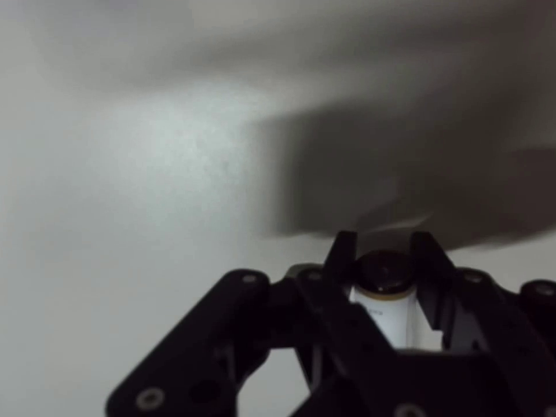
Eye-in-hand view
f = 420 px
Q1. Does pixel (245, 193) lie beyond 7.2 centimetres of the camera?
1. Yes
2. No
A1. 1.

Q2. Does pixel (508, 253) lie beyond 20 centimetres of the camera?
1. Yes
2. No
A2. 2.

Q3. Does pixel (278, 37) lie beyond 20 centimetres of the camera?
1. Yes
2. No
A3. 2.

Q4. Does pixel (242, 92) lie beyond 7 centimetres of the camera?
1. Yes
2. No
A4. 1.

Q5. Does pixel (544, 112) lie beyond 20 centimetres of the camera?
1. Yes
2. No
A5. 2.

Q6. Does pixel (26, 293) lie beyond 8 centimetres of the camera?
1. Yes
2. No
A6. 1.

